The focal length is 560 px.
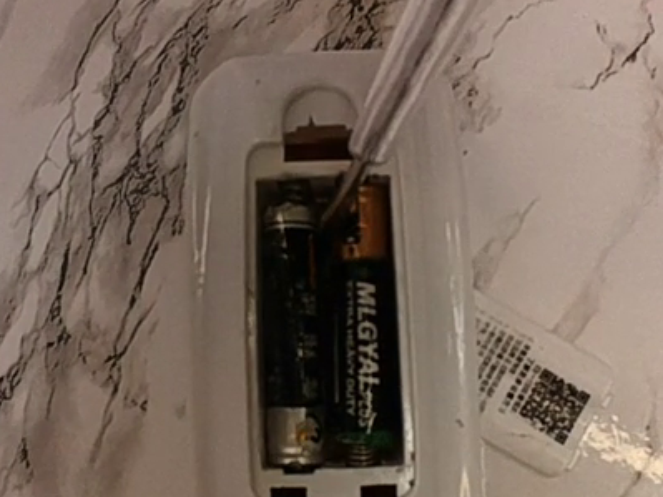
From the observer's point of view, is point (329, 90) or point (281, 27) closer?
point (329, 90)

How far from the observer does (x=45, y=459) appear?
5.01 inches

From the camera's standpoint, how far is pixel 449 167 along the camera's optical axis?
93mm

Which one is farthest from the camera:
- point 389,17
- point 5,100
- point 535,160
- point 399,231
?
point 5,100

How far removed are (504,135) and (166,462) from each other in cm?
10.4

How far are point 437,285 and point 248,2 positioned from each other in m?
0.106

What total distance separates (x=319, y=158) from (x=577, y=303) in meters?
0.057

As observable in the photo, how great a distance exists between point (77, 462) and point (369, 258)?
0.094 metres

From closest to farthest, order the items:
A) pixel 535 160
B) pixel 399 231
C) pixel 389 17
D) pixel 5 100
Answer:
pixel 399 231, pixel 535 160, pixel 389 17, pixel 5 100

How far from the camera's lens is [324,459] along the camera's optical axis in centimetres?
8.1

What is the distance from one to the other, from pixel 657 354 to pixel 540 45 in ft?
0.241

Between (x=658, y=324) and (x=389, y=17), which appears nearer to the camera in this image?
(x=658, y=324)

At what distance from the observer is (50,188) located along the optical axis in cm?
15.2

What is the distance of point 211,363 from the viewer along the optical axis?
83 millimetres

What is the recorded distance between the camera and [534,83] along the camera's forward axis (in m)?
0.117

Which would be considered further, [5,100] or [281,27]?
[5,100]

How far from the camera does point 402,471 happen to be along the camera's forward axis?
78mm

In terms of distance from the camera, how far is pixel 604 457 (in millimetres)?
92

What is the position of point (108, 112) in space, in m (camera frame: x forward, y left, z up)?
(0.153, 0.065, 0.040)

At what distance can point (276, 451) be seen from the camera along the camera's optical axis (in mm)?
81

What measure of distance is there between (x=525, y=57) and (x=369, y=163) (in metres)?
0.064

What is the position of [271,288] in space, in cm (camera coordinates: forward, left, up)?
(8.6, 0.9, -0.6)

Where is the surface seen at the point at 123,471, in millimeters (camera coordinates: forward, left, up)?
(120, 49, -52)
